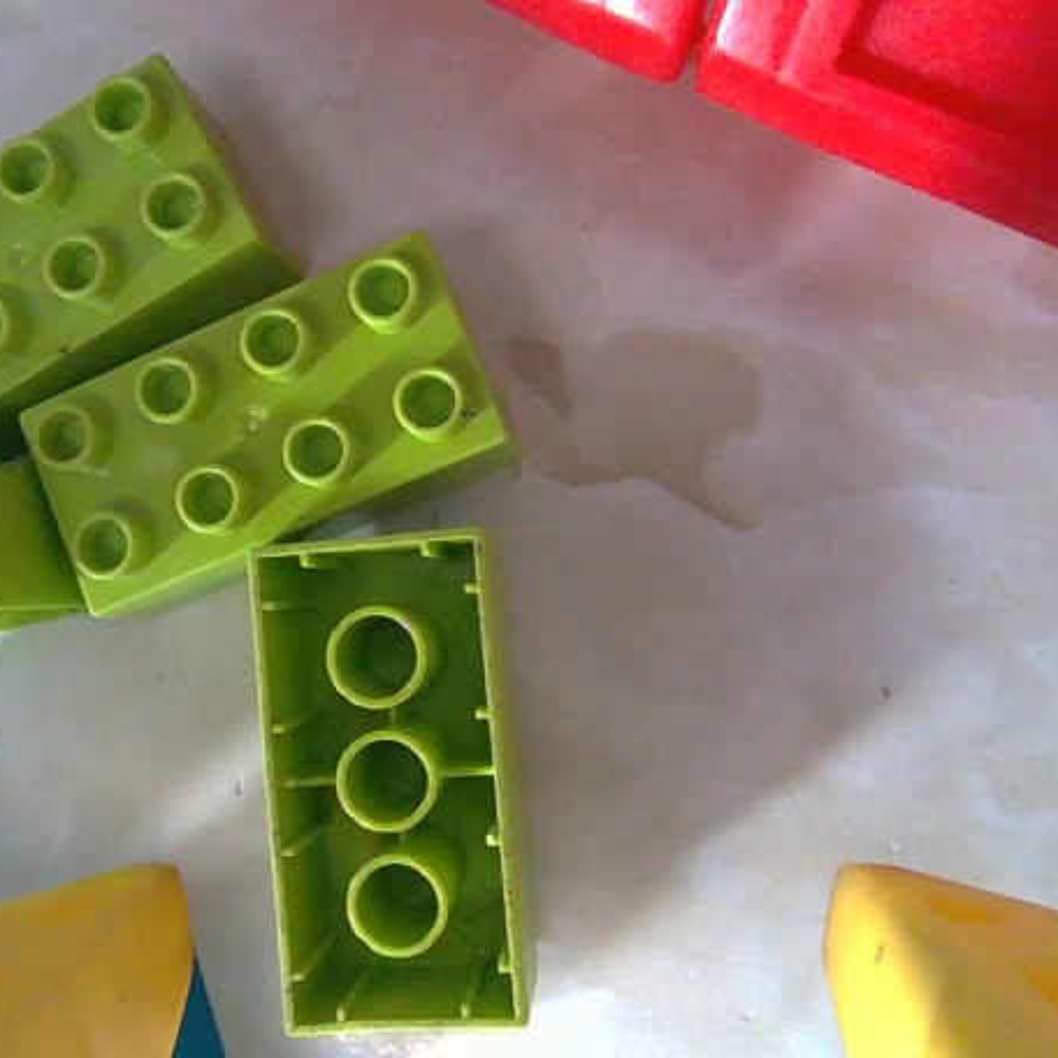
Hey, the place where the lime green lego @ [103, 237] is: how would the green brick @ [335, 395] have to move to get there, in the camera's left/right, up/down and forward/back? Round it.
Left by 3 centimeters, up by 2 centimeters, forward by 0 centimeters
I'm curious, is the green brick @ [335, 395] wider than 6 centimeters?
No
